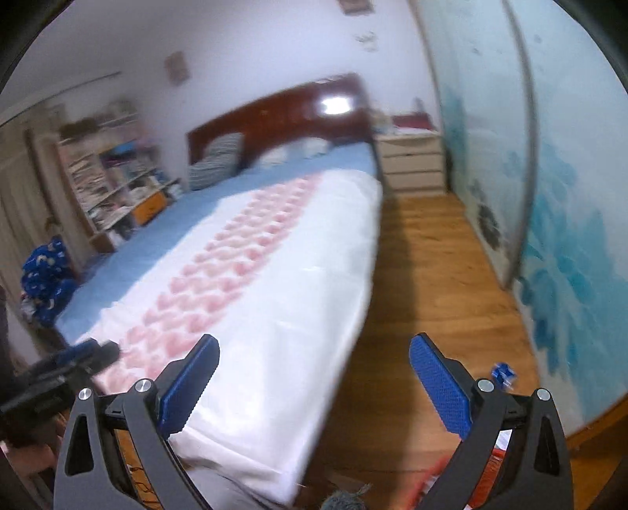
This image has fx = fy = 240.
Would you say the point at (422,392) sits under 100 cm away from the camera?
Yes
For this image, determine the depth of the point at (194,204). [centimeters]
About 150.3 cm
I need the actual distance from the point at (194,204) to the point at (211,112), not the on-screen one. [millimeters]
About 1175 mm
